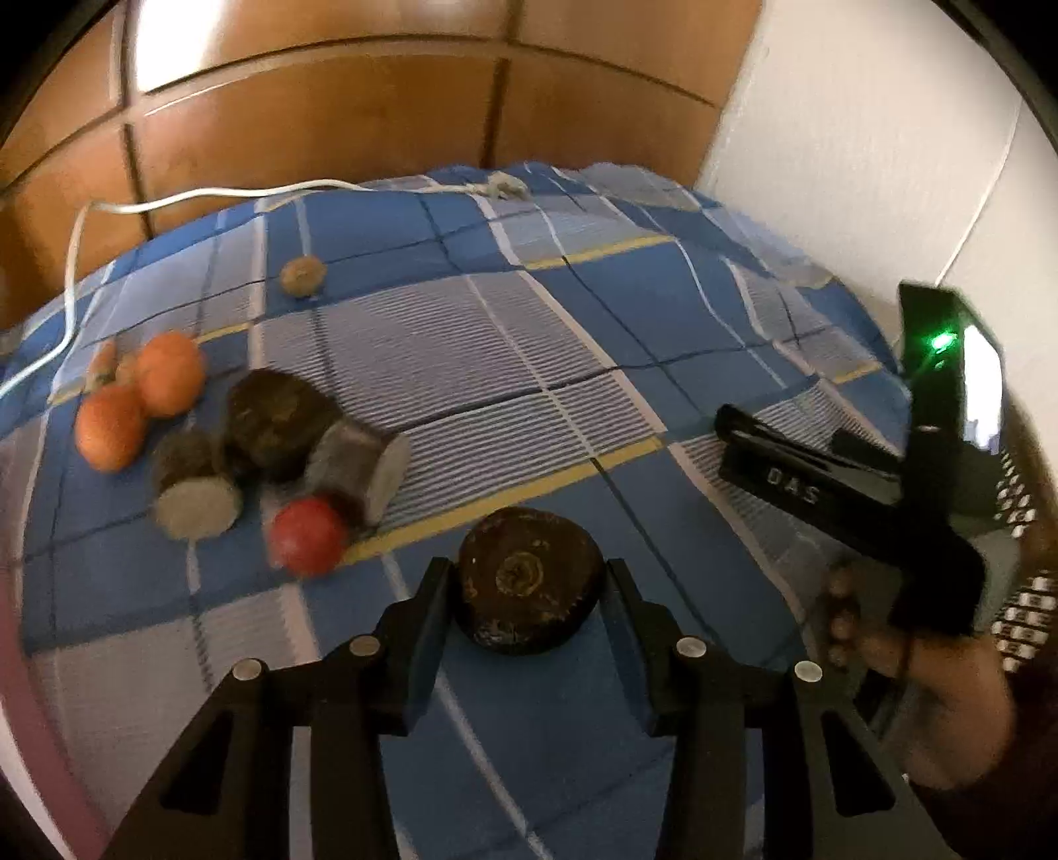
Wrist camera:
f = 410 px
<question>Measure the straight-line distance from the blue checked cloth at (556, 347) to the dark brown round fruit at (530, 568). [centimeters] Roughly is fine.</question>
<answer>14</answer>
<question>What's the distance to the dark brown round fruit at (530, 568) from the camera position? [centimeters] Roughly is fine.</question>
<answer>11</answer>
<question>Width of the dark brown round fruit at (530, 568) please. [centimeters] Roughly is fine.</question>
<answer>4</answer>
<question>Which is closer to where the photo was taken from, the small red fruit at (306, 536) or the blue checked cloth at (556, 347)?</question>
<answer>small red fruit</answer>
